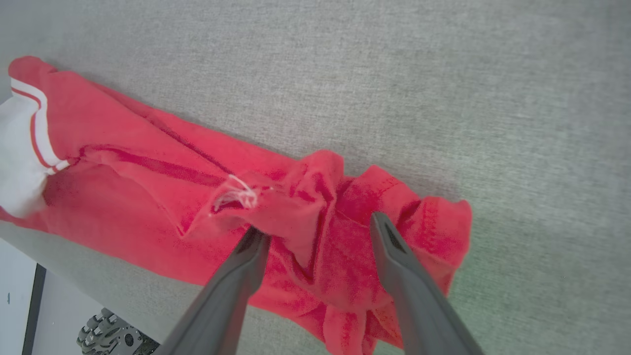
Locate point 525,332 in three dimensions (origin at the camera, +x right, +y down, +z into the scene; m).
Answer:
(0.101, 0.065, 0.112)

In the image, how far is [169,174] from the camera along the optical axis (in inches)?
6.15

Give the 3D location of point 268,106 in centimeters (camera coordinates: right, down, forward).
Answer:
(-2.9, -5.7, 15.4)

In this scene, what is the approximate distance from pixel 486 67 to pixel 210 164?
0.527 feet

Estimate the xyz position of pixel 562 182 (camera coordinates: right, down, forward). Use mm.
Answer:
(114, -7, 108)

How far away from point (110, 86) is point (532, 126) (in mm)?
303

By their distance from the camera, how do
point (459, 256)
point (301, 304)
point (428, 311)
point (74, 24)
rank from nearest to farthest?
point (428, 311)
point (459, 256)
point (301, 304)
point (74, 24)

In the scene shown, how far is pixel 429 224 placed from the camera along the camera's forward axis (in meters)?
0.109

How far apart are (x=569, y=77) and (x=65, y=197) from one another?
13.80 inches

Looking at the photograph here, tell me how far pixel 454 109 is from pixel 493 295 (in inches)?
3.71

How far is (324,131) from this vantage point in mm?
142

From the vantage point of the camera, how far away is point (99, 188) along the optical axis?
7.33 inches

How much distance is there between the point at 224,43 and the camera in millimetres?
168

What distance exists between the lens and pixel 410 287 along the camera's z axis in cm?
7.1

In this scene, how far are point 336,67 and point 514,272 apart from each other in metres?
0.142

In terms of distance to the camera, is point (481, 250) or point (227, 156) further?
point (227, 156)

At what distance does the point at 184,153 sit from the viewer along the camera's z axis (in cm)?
15.5

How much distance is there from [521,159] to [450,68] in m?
0.057

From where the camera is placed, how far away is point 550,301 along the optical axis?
0.356 feet

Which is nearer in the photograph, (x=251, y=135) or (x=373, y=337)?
(x=373, y=337)

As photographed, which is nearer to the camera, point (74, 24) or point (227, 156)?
point (227, 156)

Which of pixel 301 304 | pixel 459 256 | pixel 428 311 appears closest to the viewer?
pixel 428 311

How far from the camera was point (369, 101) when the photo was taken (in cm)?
13.5
